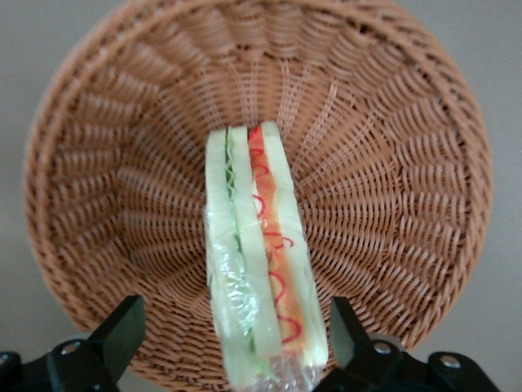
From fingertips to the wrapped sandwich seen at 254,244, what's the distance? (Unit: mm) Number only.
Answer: 31
